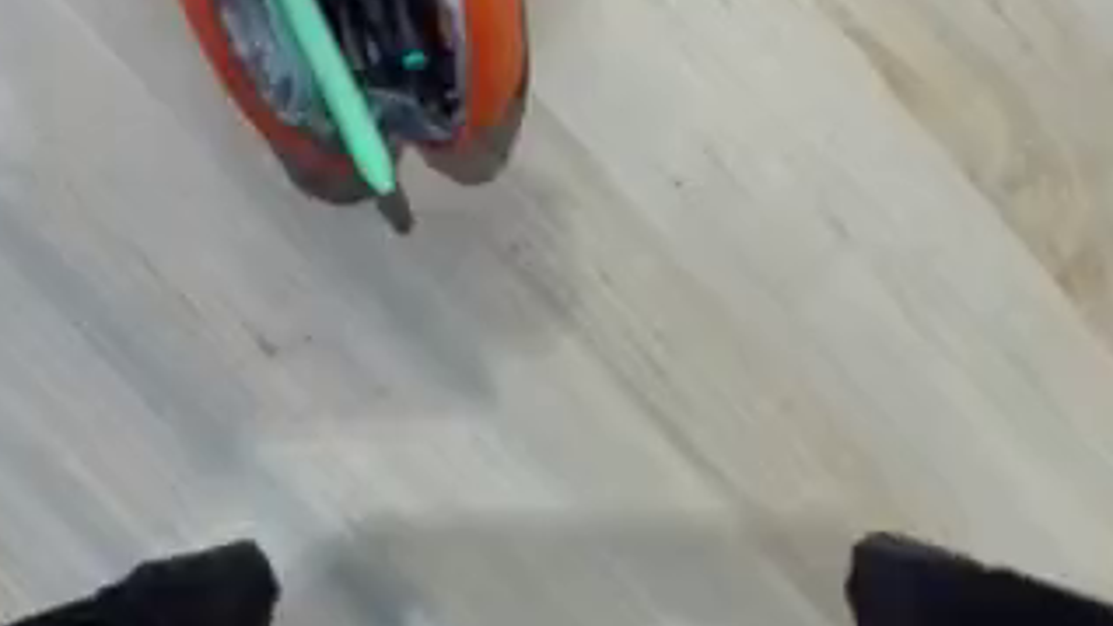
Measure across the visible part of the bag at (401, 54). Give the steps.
Actual span ≈ 8.5 cm
Endpoints: (201, 54), (526, 54)
Span in pixels = 526 - 201 = 325 px
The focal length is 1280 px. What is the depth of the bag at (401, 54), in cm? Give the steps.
Depth = focal length * actual span / span in pixels = 1280 * 8.5 / 325 = 33.5 cm
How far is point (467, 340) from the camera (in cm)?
41.6
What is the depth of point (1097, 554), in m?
0.443
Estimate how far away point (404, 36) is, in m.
0.362
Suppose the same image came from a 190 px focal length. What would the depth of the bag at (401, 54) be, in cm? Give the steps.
Depth = focal length * actual span / span in pixels = 190 * 8.5 / 325 = 5.0 cm
